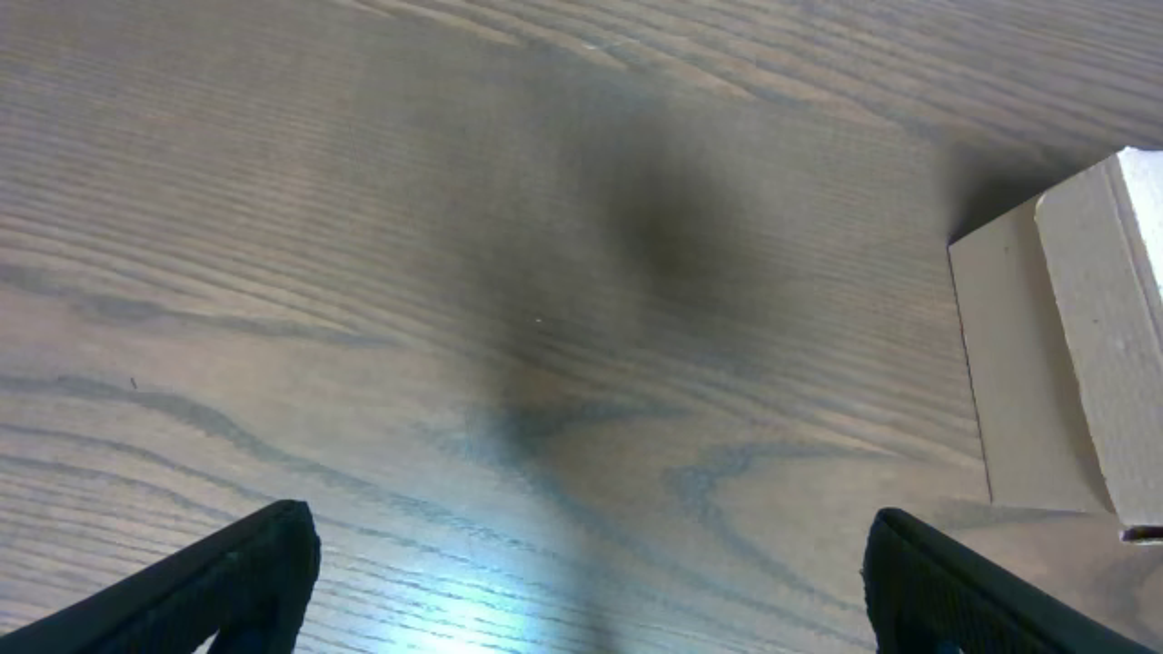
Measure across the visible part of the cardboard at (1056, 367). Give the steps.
Physical size ~ 13.4 cm
Opposite edges: (1056, 188), (1056, 507)
Apparent size = 507 - 188 = 319 px
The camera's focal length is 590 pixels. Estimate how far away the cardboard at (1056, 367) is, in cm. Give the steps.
Distance = focal length * physical size / apparent size = 590 * 13.4 / 319 = 24.8 cm
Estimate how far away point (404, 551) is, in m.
0.267
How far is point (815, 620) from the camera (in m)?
0.268
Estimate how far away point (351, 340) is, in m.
0.289
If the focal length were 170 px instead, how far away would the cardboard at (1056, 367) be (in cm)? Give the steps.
Distance = focal length * physical size / apparent size = 170 * 13.4 / 319 = 7.1 cm
